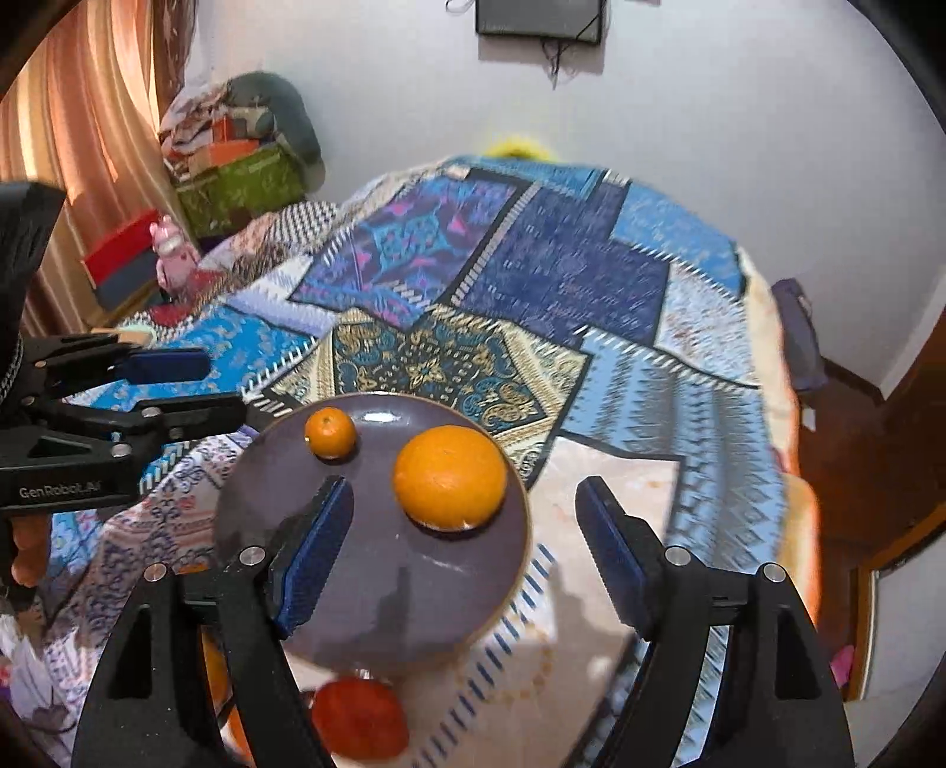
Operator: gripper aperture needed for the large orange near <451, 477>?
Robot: about 2.5 inches
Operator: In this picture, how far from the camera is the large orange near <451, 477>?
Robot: about 7.5 inches
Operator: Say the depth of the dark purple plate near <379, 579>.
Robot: about 7.2 inches
